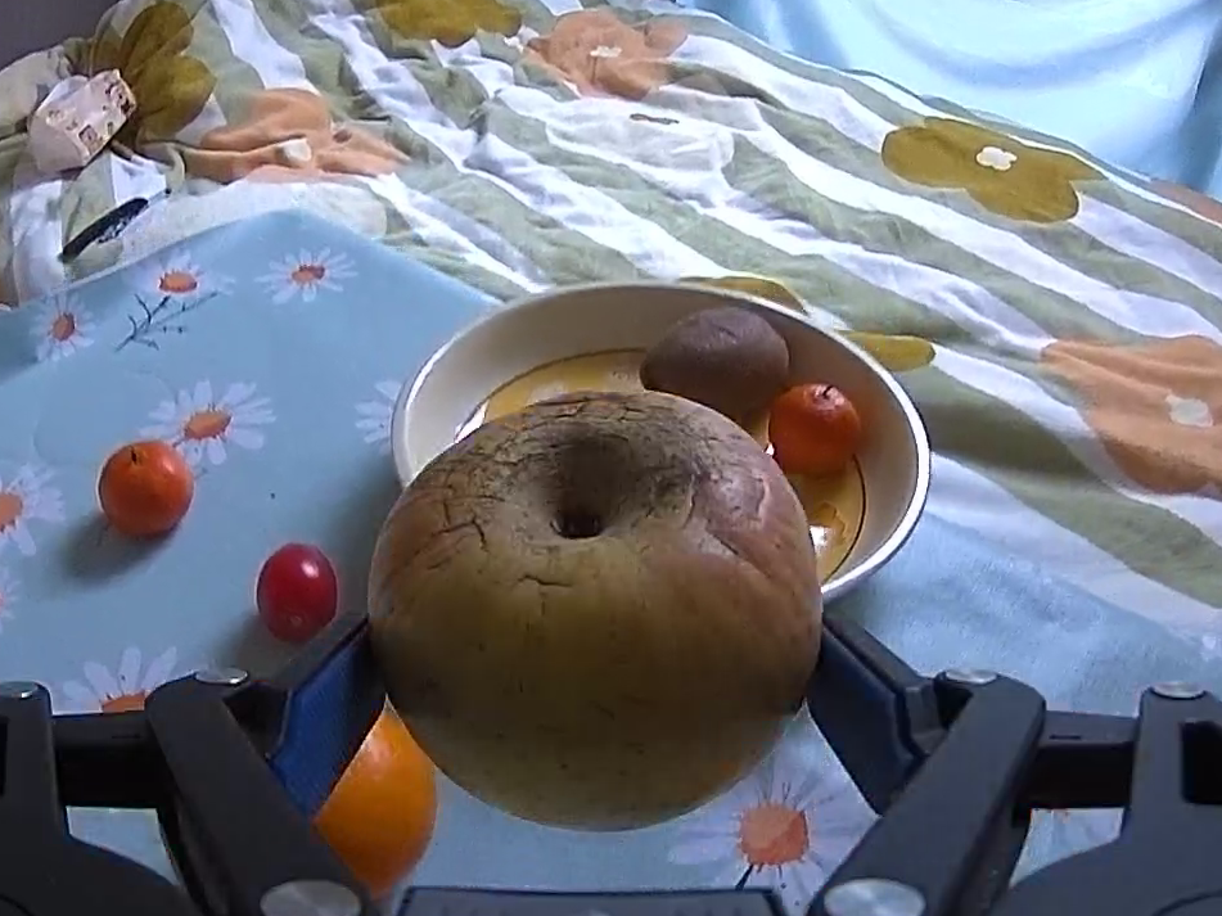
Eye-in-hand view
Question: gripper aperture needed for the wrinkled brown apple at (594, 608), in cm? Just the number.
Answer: 5.8

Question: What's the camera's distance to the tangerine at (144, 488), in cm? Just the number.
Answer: 33.1

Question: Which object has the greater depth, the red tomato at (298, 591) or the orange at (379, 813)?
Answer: red tomato

